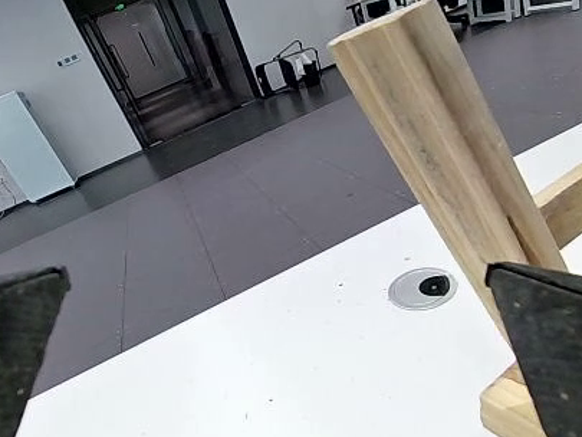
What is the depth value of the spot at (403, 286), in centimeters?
41.5 centimeters.

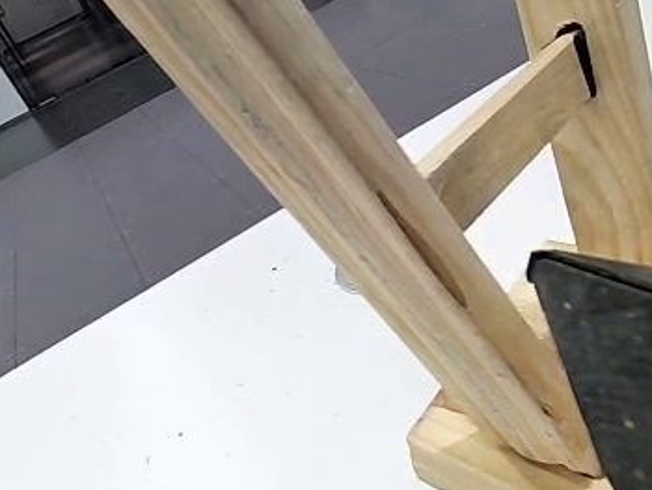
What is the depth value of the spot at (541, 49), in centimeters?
19.0 centimeters.

